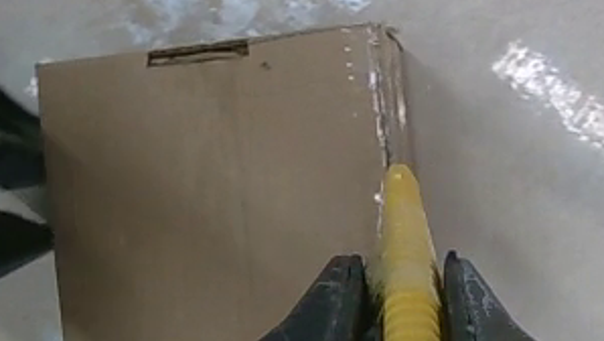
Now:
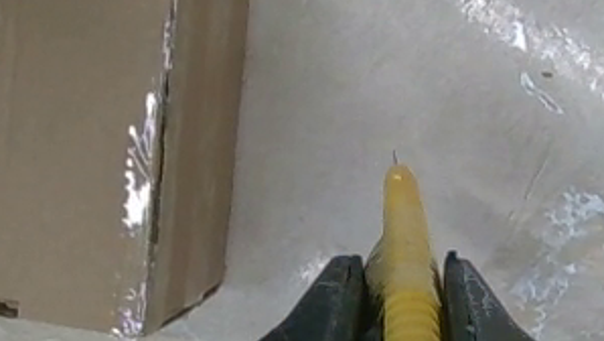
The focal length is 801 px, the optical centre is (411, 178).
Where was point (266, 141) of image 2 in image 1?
hidden
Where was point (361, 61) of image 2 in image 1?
[516, 182]
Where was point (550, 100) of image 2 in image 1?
out of view
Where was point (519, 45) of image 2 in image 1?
out of view
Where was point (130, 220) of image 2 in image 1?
hidden
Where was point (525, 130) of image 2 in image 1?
out of view
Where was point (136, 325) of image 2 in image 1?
out of view
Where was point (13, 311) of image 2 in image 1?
out of view
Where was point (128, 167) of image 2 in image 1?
hidden
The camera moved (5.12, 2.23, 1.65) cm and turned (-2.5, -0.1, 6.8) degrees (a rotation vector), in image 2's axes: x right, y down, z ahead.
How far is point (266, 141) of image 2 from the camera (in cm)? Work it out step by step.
Match in image 1: hidden, so can't triangulate
Depth: about 26.2 cm
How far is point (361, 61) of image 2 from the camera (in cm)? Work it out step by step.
Match in image 1: (516, 182)
Lens distortion: small
Without the rotation = (516, 182) rotated by (2.5, 0.1, -6.8) degrees = (515, 135)
Parallax in x = 515 - 361 = 154 px
Pixels from centre = 515 - 411 = 104 px
Depth = (focal length * move right - pixels from centre * move ahead) / parallax = (801 * 5.12 - 104 * 1.65) / 154 = (4101.12 - 171.6) / 154 = 3929.52 / 154 = 25.5 cm
